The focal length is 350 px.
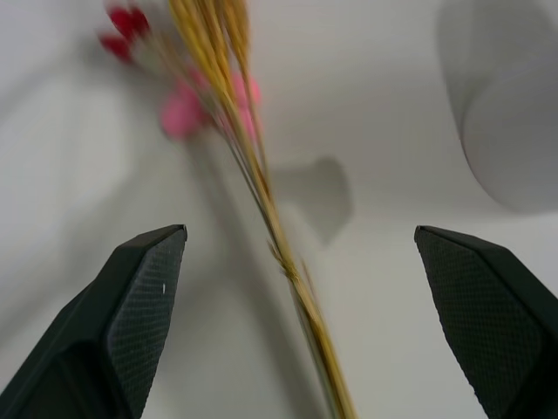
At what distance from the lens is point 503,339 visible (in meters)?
0.066

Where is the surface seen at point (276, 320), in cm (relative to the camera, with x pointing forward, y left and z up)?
(13.3, 0.1, -4.3)

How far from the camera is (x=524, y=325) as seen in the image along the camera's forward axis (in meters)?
0.061

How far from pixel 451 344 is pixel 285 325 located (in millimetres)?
64

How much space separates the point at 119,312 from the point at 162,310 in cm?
2.1

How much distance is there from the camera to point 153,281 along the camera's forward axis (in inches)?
2.99

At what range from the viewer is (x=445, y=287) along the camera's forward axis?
3.45 inches

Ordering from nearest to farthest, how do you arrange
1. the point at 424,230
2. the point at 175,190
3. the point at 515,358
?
1. the point at 515,358
2. the point at 424,230
3. the point at 175,190

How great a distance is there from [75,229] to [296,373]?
10.2 centimetres

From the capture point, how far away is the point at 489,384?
0.229ft

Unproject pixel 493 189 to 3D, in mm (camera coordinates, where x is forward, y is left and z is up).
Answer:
(167, -105, 10)

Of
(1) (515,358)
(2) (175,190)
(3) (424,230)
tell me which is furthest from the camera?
(2) (175,190)

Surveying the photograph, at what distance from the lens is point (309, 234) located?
14.5 cm

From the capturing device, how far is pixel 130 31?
0.473 ft

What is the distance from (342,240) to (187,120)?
8.4 cm

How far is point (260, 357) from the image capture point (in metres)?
0.128

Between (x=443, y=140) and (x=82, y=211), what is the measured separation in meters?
0.165

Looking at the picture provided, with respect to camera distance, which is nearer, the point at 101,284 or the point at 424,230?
the point at 101,284

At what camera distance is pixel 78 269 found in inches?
5.14

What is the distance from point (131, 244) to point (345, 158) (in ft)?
0.346

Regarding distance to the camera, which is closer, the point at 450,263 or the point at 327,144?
the point at 450,263

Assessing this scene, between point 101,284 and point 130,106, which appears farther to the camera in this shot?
point 130,106

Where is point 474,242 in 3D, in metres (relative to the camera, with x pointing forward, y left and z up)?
(0.081, -0.046, -0.007)
